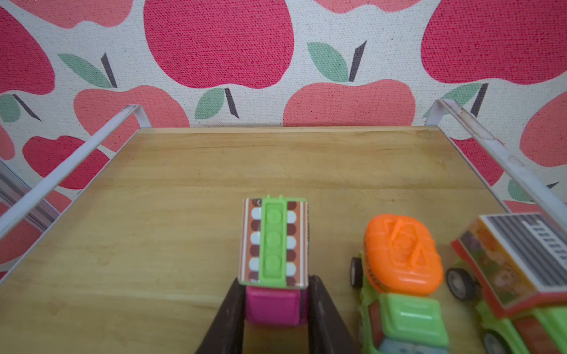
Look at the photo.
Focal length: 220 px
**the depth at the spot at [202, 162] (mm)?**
179 mm.

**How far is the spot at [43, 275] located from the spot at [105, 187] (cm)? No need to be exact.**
6 cm.

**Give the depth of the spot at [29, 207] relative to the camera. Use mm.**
121 mm.

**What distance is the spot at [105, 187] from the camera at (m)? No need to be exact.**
0.16 m.

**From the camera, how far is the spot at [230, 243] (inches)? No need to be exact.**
5 in.

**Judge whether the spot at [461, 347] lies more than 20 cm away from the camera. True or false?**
False.

